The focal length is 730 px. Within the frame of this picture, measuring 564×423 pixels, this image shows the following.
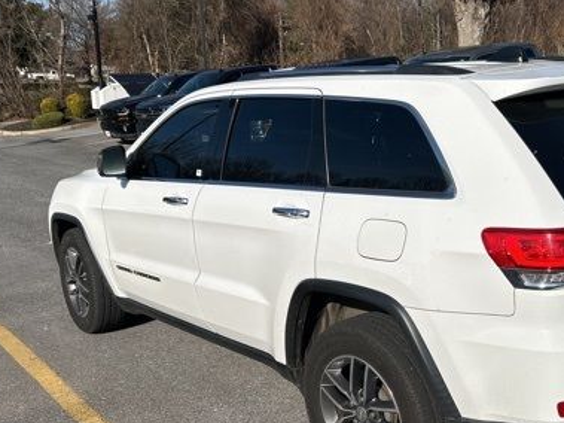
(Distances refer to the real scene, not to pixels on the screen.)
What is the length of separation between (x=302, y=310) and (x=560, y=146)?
4.25 feet

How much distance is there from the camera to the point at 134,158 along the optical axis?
15.0 feet

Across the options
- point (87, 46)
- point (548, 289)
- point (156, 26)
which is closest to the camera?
point (548, 289)

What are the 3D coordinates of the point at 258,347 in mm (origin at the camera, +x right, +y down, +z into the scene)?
(-111, 659, 3562)

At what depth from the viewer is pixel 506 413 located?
8.15ft

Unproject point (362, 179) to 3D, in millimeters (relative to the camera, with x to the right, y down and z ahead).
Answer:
(331, -132, 2980)

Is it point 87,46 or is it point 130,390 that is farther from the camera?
point 87,46

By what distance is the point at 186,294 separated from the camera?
400 centimetres

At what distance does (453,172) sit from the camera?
8.60ft

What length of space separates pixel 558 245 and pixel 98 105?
24840mm

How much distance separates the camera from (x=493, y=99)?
2667 mm

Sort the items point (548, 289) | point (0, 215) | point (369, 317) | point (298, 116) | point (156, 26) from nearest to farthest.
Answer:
point (548, 289), point (369, 317), point (298, 116), point (0, 215), point (156, 26)

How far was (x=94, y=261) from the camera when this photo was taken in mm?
4949

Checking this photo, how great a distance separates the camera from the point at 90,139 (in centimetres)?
2131

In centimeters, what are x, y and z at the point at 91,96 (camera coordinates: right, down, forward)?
(-701, -429, 2801)

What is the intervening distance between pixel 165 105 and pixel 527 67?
42.2 feet

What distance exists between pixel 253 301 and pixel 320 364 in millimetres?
536

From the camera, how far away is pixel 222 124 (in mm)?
3895

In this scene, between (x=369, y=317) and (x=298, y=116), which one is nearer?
(x=369, y=317)

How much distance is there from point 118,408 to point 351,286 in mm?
1866

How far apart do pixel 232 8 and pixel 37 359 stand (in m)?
40.6

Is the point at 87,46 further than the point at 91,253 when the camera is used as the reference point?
Yes

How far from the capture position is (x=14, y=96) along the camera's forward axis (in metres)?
32.1
